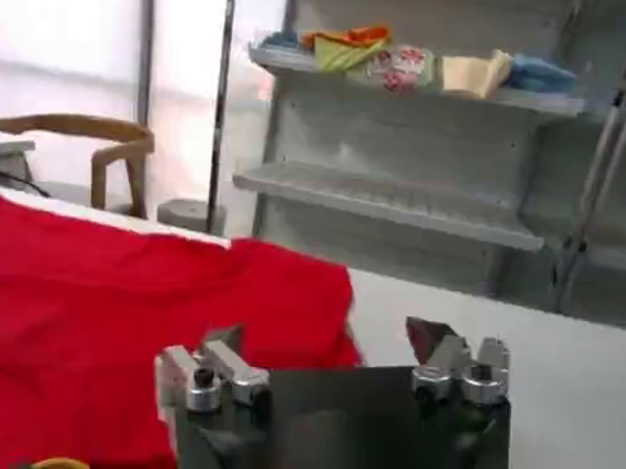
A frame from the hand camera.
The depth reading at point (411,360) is 363 mm.
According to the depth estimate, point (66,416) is 241 mm from the camera.
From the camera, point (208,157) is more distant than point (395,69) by 834 mm.
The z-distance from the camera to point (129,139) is 1783 mm.
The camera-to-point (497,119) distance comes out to 1403 mm.
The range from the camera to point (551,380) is 366 mm.
